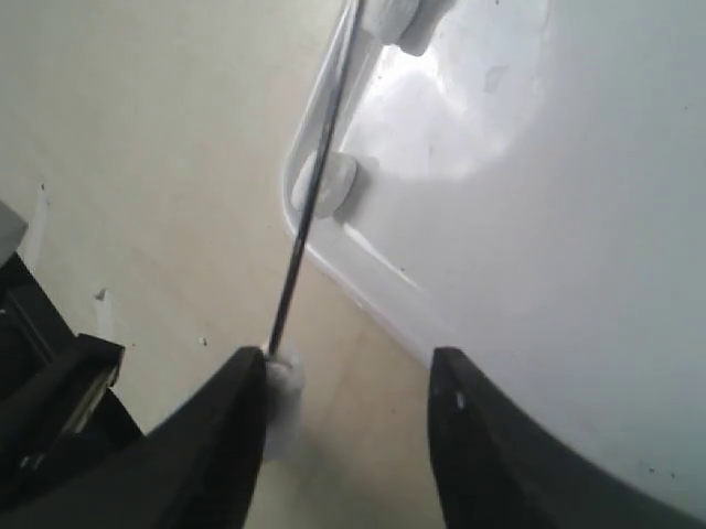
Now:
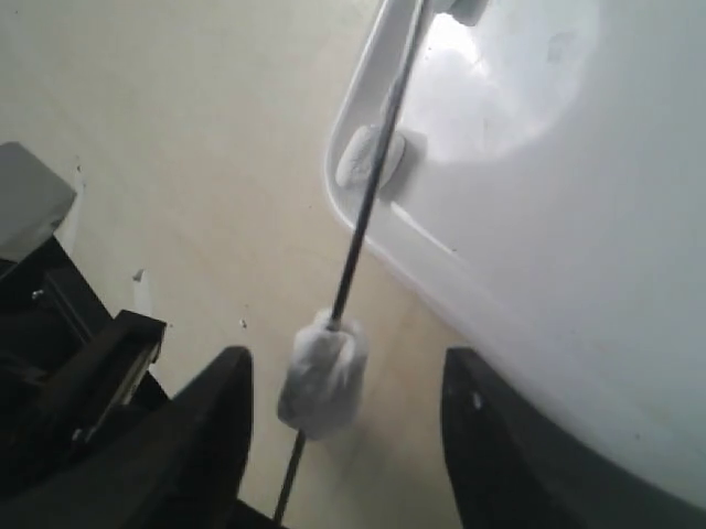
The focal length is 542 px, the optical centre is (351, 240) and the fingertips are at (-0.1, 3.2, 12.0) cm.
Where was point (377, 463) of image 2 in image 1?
[332, 481]
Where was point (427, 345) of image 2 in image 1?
[380, 364]
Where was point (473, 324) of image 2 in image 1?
[422, 344]
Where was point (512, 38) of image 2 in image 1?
[455, 67]
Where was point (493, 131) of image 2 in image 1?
[439, 157]
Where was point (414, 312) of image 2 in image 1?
[367, 333]
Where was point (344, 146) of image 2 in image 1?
[299, 168]
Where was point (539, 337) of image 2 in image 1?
[482, 356]
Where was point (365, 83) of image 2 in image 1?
[318, 109]
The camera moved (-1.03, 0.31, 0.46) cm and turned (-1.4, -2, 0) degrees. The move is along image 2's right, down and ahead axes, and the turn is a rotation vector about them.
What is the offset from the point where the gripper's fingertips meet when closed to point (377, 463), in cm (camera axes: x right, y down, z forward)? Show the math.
Same point in image 1: (332, 481)
Lens distortion: small
Without the rotation = (332, 481) rotated by (1.4, 2, 0) degrees = (351, 465)
Disparity in x = 351 − 377 = -26 px
Pixels from centre = 351 − 351 = 0 px
Depth = (focal length × move right − pixels from centre × move ahead) ÷ disparity = (542 × (-1.03) − 0 × 0.46) ÷ (-26) = (-558.26 − 0) ÷ (-26) = -558.26 ÷ (-26) = 21.5 cm
Right of the camera = (x − centre x) × depth ÷ focal length = (377 − 351) × 21.5 ÷ 542 = 1.0 cm
Down from the camera = (y − centre y) × depth ÷ focal length = (463 − 240) × 21.5 ÷ 542 = 8.8 cm
Offset = (right, down, depth) − fingertips = (1.0, 8.8, 21.5) − (-0.1, 3.2, 12.0) = (1.1, 5.6, 9.5) cm
Is that point where the fingertips would close? no
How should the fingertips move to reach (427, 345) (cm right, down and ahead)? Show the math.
Same point in image 1: (380, 364)
Lens distortion: small
Without the rotation = (380, 364) rotated by (1.4, 2, 0) degrees = (399, 350)
Disparity in x = 399 − 427 = -28 px
Pixels from centre = 399 − 351 = 48 px
Depth = (focal length × move right − pixels from centre × move ahead) ÷ disparity = (542 × (-1.03) − 48 × 0.46) ÷ (-28) = (-558.26 − 22.08) ÷ (-28) = -580.34 ÷ (-28) = 20.7 cm
Right of the camera = (x − centre x) × depth ÷ focal length = (427 − 351) × 20.7 ÷ 542 = 2.9 cm
Down from the camera = (y − centre y) × depth ÷ focal length = (345 − 240) × 20.7 ÷ 542 = 4.0 cm
Offset = (right, down, depth) − fingertips = (2.9, 4.0, 20.7) − (-0.1, 3.2, 12.0) = (3.0, 0.8, 8.7) cm
Is that point where the fingertips would close? no
